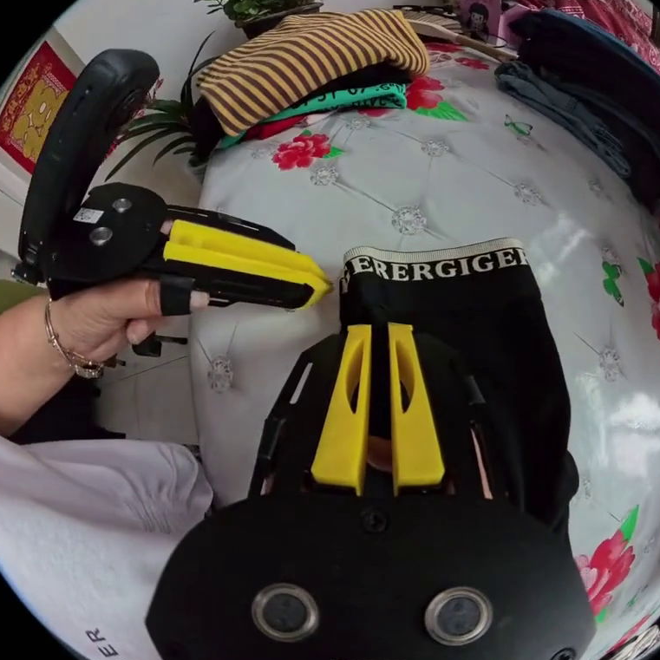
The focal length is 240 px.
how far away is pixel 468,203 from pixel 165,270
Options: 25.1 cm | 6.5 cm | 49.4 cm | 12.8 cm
25.1 cm

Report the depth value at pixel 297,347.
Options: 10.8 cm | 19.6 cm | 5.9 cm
19.6 cm

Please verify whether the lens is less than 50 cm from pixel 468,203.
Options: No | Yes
Yes

